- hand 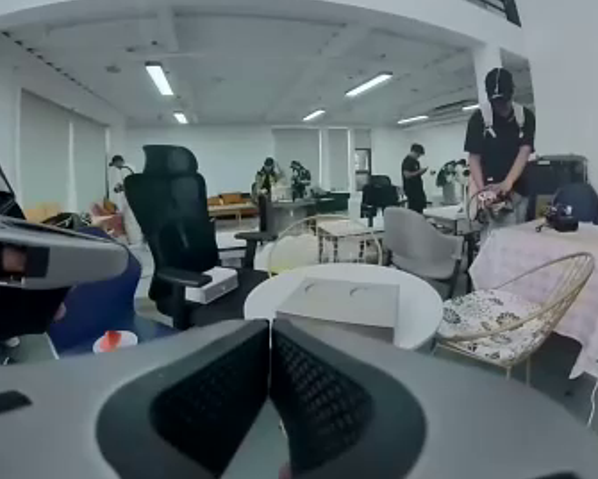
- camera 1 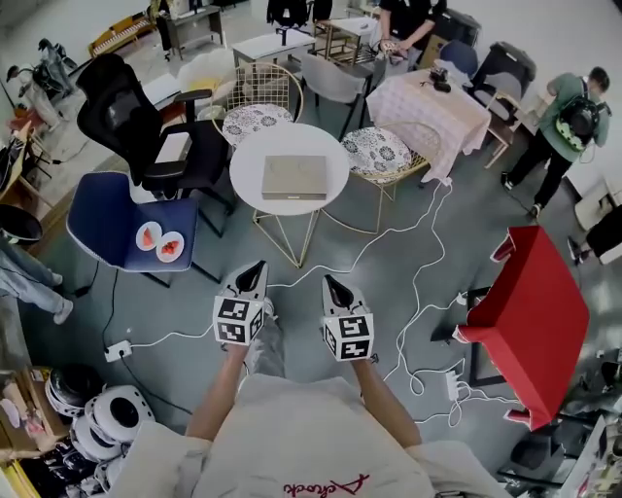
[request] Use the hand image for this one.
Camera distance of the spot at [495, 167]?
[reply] 1.47 metres.
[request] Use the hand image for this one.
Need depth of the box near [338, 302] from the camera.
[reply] 0.58 metres.
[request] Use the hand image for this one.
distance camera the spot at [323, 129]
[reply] 5.17 metres.
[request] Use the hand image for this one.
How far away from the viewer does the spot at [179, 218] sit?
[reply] 1.26 metres.
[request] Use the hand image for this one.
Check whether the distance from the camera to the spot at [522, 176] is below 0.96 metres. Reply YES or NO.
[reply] NO.
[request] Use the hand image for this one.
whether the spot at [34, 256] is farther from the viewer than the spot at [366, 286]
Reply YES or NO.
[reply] NO.
